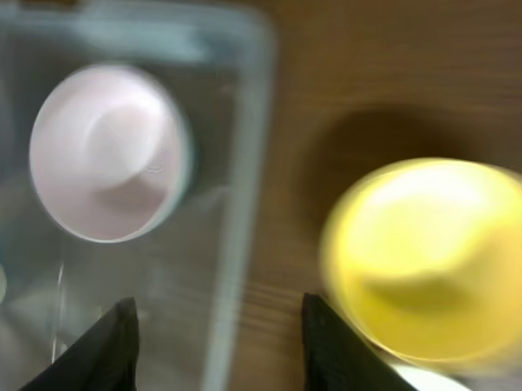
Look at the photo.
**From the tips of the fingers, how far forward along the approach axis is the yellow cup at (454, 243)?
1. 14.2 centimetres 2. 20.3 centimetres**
1

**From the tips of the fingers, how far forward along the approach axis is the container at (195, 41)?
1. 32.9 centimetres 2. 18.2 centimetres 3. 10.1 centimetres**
2

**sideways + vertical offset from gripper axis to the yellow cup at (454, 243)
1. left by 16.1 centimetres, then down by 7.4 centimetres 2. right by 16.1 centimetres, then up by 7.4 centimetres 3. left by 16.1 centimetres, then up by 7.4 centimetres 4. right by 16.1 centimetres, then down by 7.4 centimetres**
4

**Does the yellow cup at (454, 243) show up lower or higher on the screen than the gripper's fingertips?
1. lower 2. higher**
2

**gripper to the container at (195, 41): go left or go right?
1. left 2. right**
1

